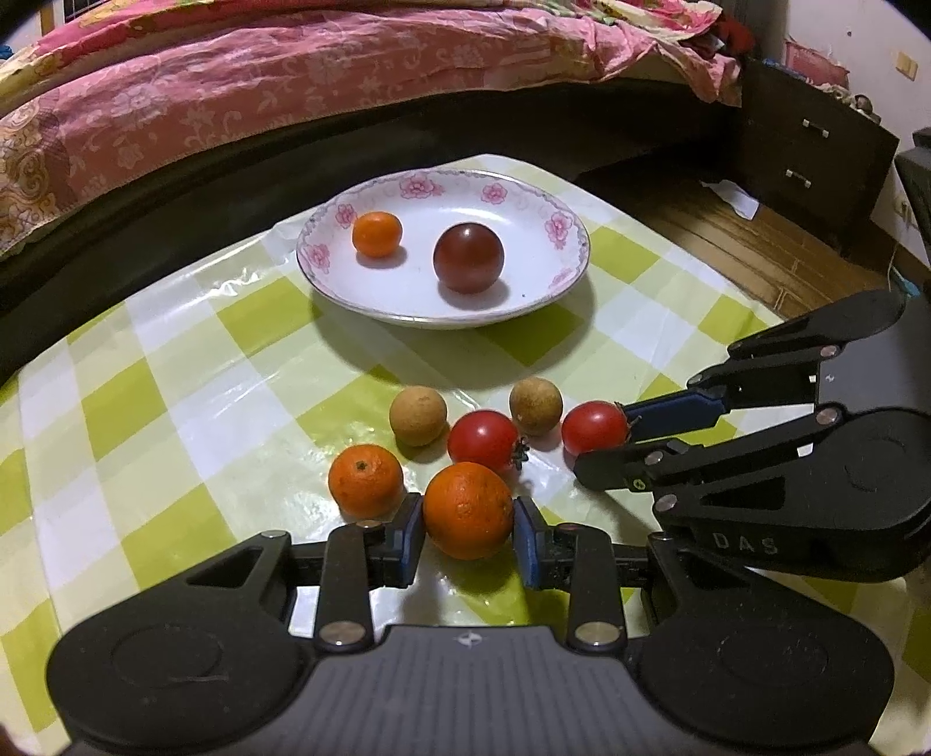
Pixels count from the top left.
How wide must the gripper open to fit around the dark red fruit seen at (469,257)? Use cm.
My estimate is 4.0 centimetres.
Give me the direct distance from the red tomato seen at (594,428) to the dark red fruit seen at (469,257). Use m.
About 0.118 metres apart.
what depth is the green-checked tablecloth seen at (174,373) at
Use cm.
Its depth is about 20.8 centimetres.
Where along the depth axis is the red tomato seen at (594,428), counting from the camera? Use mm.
It's 173 millimetres away.
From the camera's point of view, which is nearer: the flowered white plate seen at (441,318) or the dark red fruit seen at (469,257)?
The flowered white plate is in front.
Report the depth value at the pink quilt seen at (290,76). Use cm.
It's about 24.9 centimetres away.
